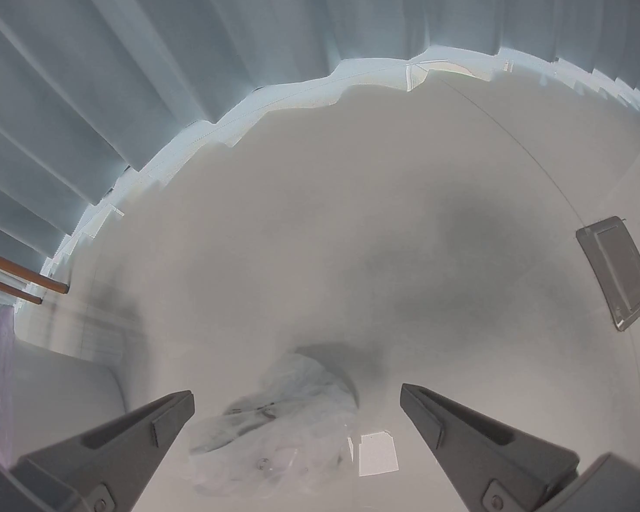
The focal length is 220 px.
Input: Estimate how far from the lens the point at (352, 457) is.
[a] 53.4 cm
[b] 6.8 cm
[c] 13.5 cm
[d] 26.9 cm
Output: [c] 13.5 cm
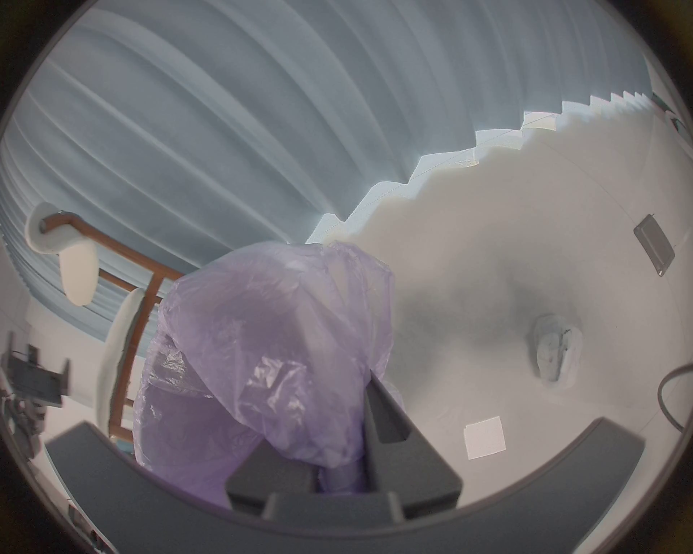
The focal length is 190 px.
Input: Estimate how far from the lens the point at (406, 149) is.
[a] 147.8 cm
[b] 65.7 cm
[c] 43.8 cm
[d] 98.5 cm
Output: [c] 43.8 cm
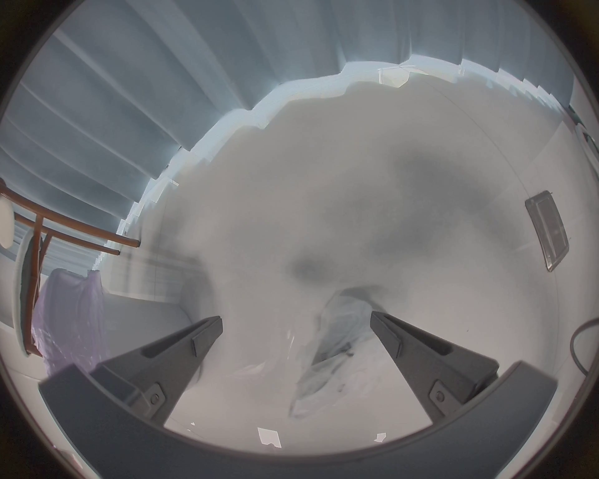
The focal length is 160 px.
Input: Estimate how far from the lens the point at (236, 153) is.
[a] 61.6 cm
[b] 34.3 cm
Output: [b] 34.3 cm
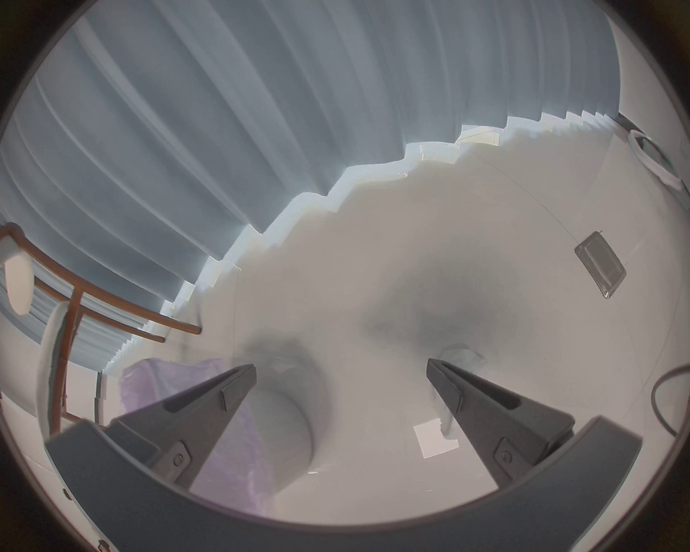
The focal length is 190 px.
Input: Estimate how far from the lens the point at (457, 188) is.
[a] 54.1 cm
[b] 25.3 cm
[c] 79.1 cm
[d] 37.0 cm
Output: [d] 37.0 cm
